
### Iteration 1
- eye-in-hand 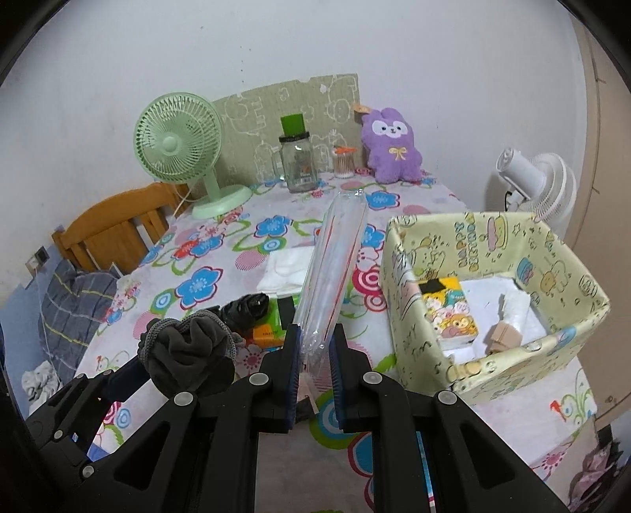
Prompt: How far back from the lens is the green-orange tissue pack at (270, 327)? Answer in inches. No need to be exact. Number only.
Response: 9

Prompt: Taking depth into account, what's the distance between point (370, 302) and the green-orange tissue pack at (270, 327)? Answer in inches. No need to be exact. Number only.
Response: 5

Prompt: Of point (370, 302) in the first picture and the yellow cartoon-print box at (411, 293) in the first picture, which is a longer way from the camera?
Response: point (370, 302) in the first picture

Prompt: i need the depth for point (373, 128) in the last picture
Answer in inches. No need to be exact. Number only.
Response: 20


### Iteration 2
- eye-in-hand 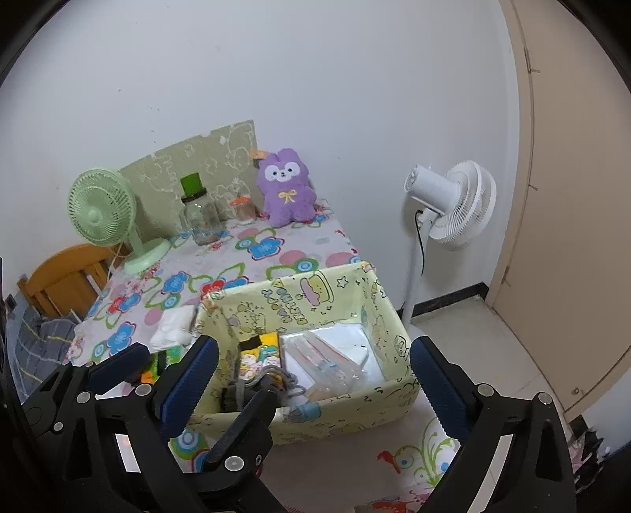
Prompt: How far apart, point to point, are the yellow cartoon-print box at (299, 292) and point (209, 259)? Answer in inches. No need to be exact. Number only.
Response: 14

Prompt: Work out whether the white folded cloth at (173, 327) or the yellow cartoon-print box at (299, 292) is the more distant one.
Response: white folded cloth

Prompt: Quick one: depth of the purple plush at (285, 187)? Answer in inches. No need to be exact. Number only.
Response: 23

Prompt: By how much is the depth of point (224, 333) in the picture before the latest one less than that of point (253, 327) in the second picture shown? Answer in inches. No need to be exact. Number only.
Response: 6

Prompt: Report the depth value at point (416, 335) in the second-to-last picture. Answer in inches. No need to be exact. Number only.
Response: 5

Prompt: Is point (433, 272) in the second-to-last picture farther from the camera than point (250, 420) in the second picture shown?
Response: Yes.

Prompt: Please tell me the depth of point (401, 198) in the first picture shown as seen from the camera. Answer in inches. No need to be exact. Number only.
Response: 18

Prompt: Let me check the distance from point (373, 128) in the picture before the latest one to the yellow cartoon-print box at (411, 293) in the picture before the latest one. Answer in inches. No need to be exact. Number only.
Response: 20

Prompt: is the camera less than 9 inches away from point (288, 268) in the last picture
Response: No.

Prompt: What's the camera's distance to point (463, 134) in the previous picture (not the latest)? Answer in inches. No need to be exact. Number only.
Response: 22

